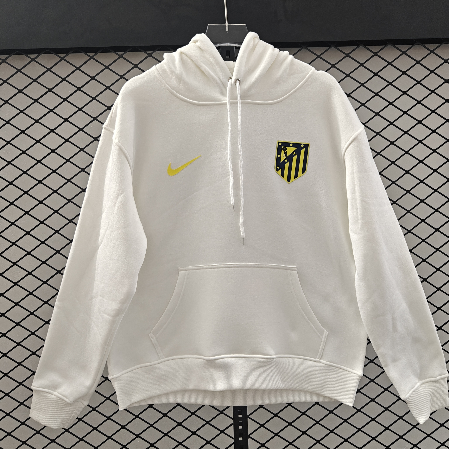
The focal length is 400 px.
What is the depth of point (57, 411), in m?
0.768
